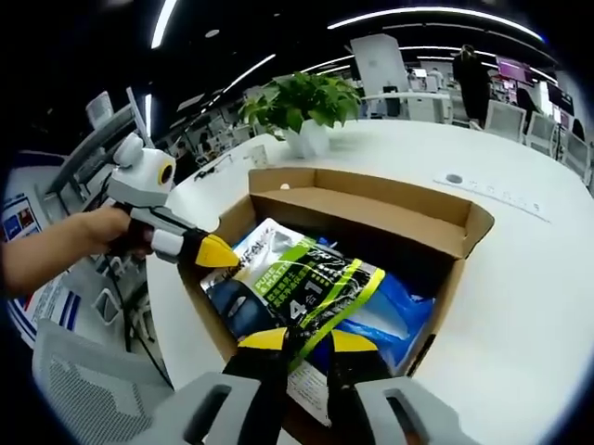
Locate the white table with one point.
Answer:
(529, 278)

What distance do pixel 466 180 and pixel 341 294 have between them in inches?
15.28

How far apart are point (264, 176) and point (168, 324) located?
0.309m

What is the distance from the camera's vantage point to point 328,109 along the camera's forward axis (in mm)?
481

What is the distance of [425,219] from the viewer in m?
0.222

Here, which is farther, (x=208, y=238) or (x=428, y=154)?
(x=428, y=154)

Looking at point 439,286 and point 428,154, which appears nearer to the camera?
point 439,286

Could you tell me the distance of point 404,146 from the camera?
0.496 meters

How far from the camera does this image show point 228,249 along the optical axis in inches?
7.83

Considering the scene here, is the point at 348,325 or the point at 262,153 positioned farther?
the point at 262,153

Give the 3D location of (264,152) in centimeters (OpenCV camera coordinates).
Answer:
(-15.2, -31.1, 65.7)

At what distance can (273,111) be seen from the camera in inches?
18.91

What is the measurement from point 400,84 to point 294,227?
5585mm

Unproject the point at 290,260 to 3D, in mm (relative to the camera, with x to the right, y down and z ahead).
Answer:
(-15, 22, 182)

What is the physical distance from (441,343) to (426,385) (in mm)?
45

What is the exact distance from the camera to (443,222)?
0.215 m

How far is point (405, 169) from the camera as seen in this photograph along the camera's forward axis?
39.2 cm

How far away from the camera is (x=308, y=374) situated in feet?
0.341

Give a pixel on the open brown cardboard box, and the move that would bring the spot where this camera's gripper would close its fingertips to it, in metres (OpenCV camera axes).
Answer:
(371, 199), offset (0.096, -0.118, 0.177)
